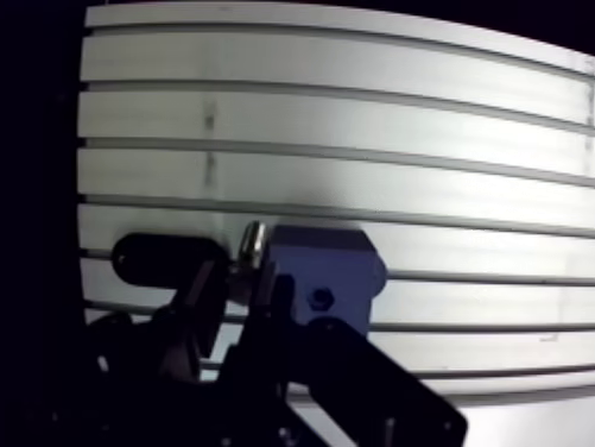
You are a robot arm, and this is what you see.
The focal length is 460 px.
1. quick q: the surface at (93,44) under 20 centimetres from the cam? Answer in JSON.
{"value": false}
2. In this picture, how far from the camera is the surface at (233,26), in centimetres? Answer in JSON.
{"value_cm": 35.2}
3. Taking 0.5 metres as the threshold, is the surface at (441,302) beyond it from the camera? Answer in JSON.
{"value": false}
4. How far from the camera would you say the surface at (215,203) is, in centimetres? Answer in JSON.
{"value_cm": 38.7}
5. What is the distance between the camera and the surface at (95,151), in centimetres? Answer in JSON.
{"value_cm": 36.7}
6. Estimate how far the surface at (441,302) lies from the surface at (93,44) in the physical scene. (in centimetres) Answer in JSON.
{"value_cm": 38.8}
